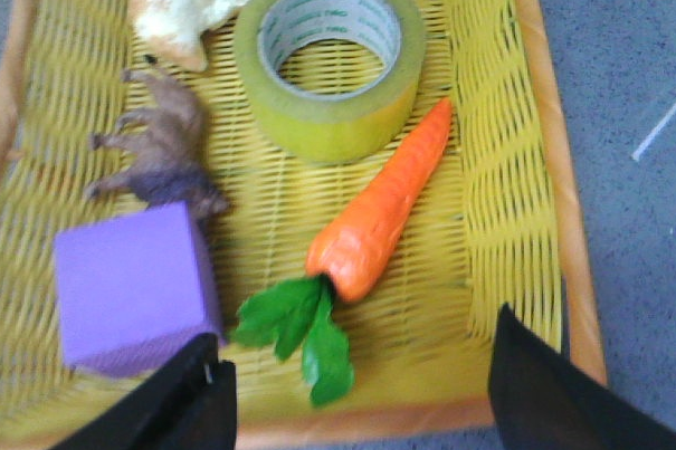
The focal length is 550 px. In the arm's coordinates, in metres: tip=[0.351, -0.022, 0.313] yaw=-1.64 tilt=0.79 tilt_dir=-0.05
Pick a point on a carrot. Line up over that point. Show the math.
Carrot: at (387, 210)
Where the gripper would land: (369, 420)
Error right in the image: about 0.013 m
Error up in the image: about 0.106 m
Image right, in the arm's axes = (cos(yaw), sin(yaw)) = (cos(-1.64), sin(-1.64)) = (-0.069, -0.998)
Image up, in the arm's axes = (-sin(yaw), cos(yaw)) = (0.998, -0.069)
Move = error right * image right + error up * image up = 0.013 * (-0.069, -0.998) + 0.106 * (0.998, -0.069) = (0.105, -0.020) m
New position = tip + move = (0.351, -0.022) + (0.105, -0.020) = (0.456, -0.042) m
Distance to move = sqrt(0.105^2 + (-0.020)^2) = 0.107 m
Lined up to begin with (within 0.02 m)? 0.107 >= 0.02, so no
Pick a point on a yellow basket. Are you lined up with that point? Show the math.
Yellow basket: at (520, 188)
Where the gripper would land: (369, 420)
Error right in the image: about 0.083 m
Error up in the image: about 0.115 m
Image right, in the arm's axes = (cos(yaw), sin(yaw)) = (cos(-1.64), sin(-1.64)) = (-0.069, -0.998)
Image up, in the arm's axes = (-sin(yaw), cos(yaw)) = (0.998, -0.069)
Move = error right * image right + error up * image up = 0.083 * (-0.069, -0.998) + 0.115 * (0.998, -0.069) = (0.109, -0.091) m
New position = tip + move = (0.351, -0.022) + (0.109, -0.091) = (0.460, -0.113) m
Distance to move = sqrt(0.109^2 + (-0.091)^2) = 0.142 m
Lined up (within 0.02 m)? 0.142 >= 0.02, so no
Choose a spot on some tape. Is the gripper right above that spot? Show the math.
Tape: at (330, 57)
Where the gripper would land: (369, 420)
Error right in the image: about -0.020 m
Error up in the image: about 0.239 m
Image right, in the arm's axes = (cos(yaw), sin(yaw)) = (cos(-1.64), sin(-1.64)) = (-0.069, -0.998)
Image up, in the arm's axes = (-sin(yaw), cos(yaw)) = (0.998, -0.069)
Move = error right * image right + error up * image up = -0.020 * (-0.069, -0.998) + 0.239 * (0.998, -0.069) = (0.240, 0.003) m
New position = tip + move = (0.351, -0.022) + (0.240, 0.003) = (0.591, -0.019) m
Distance to move = sqrt(0.240^2 + 0.003^2) = 0.240 m
Lined up (within 0.02 m)? 0.240 >= 0.02, so no
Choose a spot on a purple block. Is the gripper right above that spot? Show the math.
Purple block: at (134, 287)
Where the gripper would land: (369, 420)
Error right in the image: about -0.102 m
Error up in the image: about 0.057 m
Image right, in the arm's axes = (cos(yaw), sin(yaw)) = (cos(-1.64), sin(-1.64)) = (-0.069, -0.998)
Image up, in the arm's axes = (-sin(yaw), cos(yaw)) = (0.998, -0.069)
Move = error right * image right + error up * image up = -0.102 * (-0.069, -0.998) + 0.057 * (0.998, -0.069) = (0.064, 0.098) m
New position = tip + move = (0.351, -0.022) + (0.064, 0.098) = (0.415, 0.076) m
Distance to move = sqrt(0.064^2 + 0.098^2) = 0.117 m
Lined up (within 0.02 m)? 0.117 >= 0.02, so no
